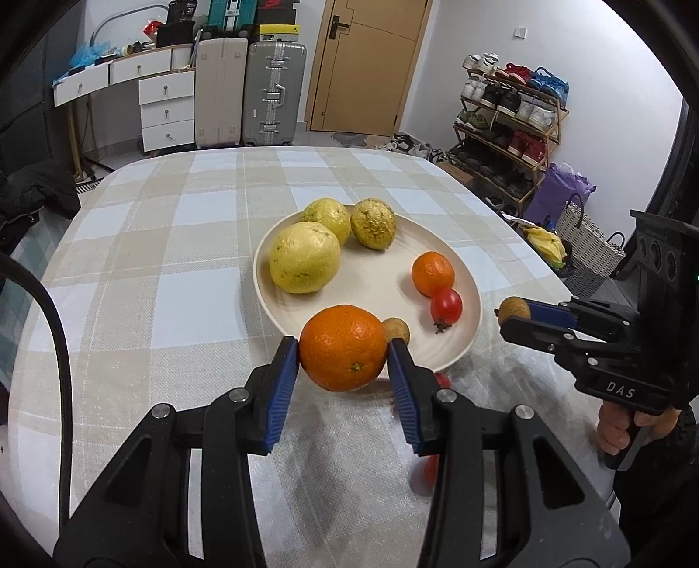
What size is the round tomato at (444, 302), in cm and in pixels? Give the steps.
Physical size ≈ 3.3 cm
Opposite edges: (441, 289), (451, 325)
Apparent size = √((451 − 441)² + (325 − 289)²) = 37 px
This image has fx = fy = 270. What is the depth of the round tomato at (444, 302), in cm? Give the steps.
Depth = focal length × physical size / apparent size = 270 × 3.3 / 37 = 24.1 cm
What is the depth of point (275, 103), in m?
1.458
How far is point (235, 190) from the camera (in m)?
0.332
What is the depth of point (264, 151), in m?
0.444
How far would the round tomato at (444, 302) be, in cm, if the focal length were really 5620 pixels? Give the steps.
Depth = focal length × physical size / apparent size = 5620 × 3.3 / 37 = 501.2 cm
